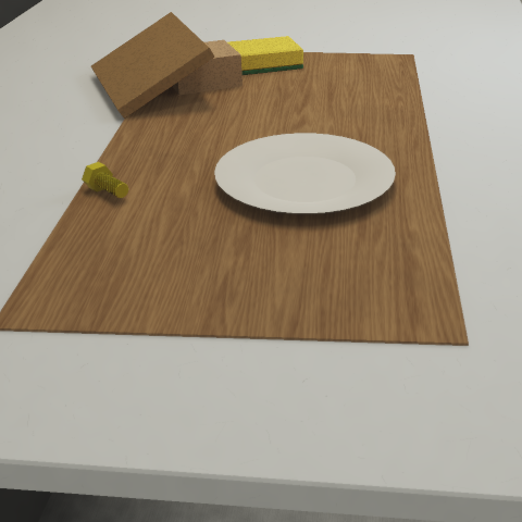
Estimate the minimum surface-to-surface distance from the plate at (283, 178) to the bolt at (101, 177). approximately 0.09 meters
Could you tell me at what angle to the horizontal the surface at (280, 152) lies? approximately 21 deg
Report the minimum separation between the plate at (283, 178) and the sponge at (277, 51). approximately 0.24 meters
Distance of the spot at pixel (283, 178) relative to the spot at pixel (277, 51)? approximately 0.34 meters
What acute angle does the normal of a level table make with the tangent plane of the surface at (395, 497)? approximately 1 deg
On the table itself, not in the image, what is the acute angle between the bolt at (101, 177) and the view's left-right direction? approximately 47 deg
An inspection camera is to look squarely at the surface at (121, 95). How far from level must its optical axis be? approximately 63 deg
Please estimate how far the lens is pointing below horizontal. approximately 33 deg
